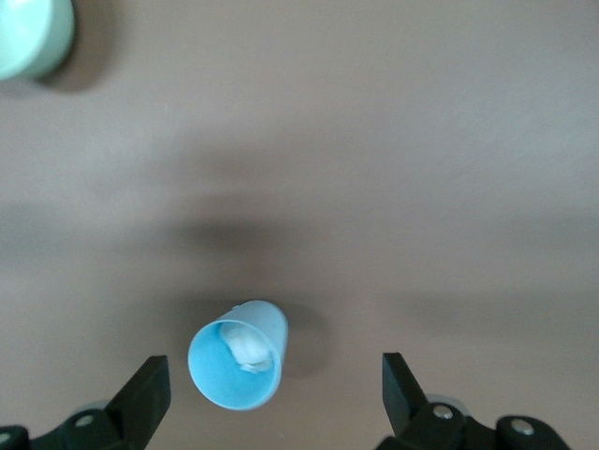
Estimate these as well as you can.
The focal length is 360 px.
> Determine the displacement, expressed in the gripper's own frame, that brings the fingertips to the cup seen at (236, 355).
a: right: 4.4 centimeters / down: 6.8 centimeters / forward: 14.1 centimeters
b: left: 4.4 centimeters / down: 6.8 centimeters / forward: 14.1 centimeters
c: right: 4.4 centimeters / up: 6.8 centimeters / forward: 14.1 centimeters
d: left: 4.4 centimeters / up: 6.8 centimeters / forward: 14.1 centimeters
b: left: 4.4 centimeters / down: 6.8 centimeters / forward: 14.1 centimeters
